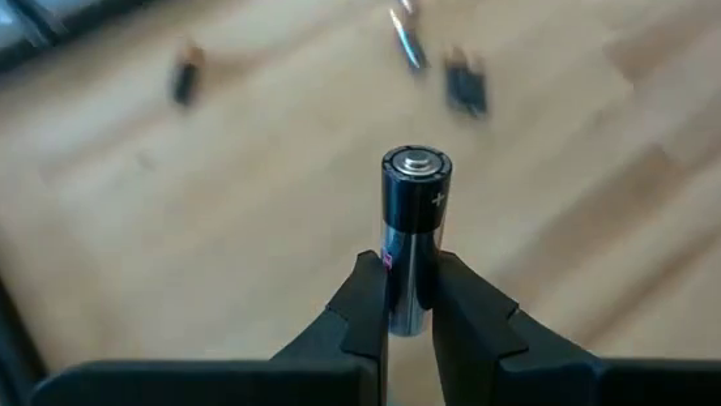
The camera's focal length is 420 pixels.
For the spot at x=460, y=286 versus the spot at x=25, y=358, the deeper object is the spot at x=25, y=358.
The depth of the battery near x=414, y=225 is 3.5 inches.
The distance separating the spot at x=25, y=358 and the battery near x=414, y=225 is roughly 11.5 inches.
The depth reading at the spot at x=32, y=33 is 12.1 inches.
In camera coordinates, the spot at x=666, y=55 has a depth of 13.2 inches.
